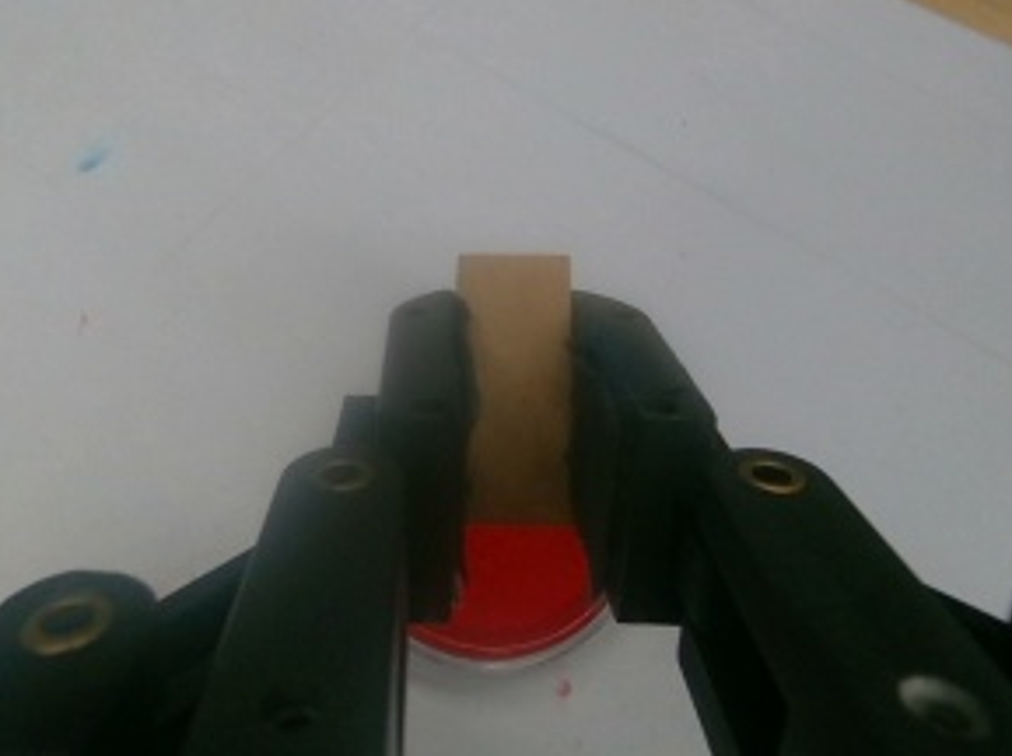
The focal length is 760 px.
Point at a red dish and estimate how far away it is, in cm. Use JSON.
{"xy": [513, 589], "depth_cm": 18.1}
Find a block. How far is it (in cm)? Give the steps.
Position in the image: (516, 351)
Endpoints: (514, 256), (518, 519)
Apparent size = sqrt((518 - 514)^2 + (519 - 256)^2) = 263 px
Actual size: about 3.6 cm
Depth = focal length * actual size / apparent size = 760 * 3.6 / 263 = 10.4 cm
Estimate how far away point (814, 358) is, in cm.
23.8
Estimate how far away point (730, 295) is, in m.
0.245
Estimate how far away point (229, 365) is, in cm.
21.8
